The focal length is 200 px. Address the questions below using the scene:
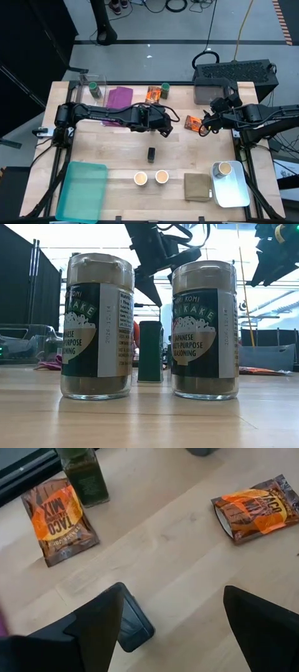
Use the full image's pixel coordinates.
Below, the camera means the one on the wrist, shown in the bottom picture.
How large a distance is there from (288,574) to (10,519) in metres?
0.406

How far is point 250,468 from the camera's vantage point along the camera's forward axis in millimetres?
324

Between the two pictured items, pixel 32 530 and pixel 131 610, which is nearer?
pixel 131 610

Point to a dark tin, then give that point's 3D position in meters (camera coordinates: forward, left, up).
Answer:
(132, 627), at (0.172, 0.014, -0.058)

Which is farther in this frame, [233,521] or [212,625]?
[233,521]

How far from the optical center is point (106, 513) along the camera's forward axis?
305 mm

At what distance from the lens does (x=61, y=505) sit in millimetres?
296

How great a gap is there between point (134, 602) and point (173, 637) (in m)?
0.096

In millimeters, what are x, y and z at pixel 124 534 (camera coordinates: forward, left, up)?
(293, 35, 37)

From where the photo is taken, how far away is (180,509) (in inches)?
11.93

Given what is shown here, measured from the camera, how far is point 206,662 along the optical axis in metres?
0.234

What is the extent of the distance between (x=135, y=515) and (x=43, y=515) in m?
0.132

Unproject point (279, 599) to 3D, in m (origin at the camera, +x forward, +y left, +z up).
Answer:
(0.255, -0.167, -0.051)

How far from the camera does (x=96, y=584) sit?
0.886 feet

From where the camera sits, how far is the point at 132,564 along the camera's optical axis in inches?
10.93

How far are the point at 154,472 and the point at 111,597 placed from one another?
287 mm

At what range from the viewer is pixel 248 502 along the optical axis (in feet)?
0.941
